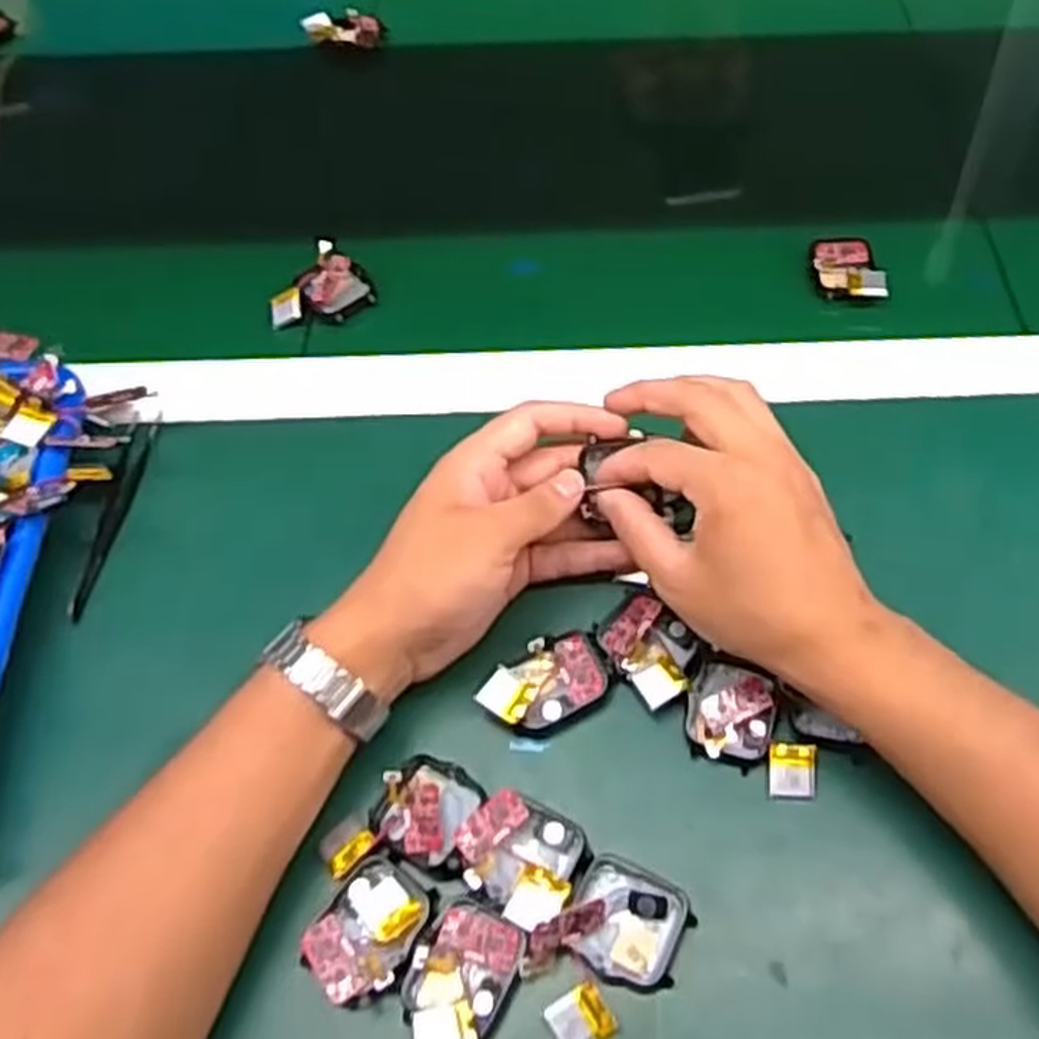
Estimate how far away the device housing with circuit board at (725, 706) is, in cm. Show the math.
Endpoints: (731, 662), (731, 762)
True size ≈ 4.4 cm
Size in the image = 762 - 662 = 100 px
Focal length ≈ 1020 px
Depth = focal length · true size / size in the image = 1020 · 4.4 / 100 = 44.9 cm
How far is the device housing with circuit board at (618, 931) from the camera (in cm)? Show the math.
Endpoints: (537, 927), (665, 981)
True size ≈ 5.4 cm
Size in the image = √((665 - 537)² + (981 - 927)²) = 139 px
Depth = focal length · true size / size in the image = 1020 · 5.4 / 139 = 39.6 cm
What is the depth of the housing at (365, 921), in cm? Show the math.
Endpoints: (419, 883), (327, 999)
True size ≈ 5.7 cm
Size in the image = √((419 - 327)² + (999 - 883)²) = 148 px
Depth = focal length · true size / size in the image = 1020 · 5.7 / 148 = 39.3 cm
